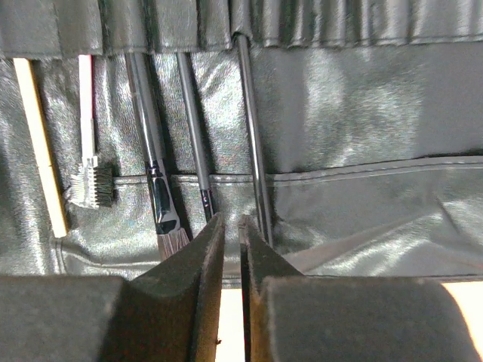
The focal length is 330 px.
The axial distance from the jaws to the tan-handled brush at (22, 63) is 0.06 m.
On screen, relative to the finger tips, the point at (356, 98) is higher.
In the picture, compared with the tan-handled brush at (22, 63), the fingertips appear lower.
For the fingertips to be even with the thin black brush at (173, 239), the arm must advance 0.01 m.
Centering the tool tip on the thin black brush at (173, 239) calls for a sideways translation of 0.03 m to the left.
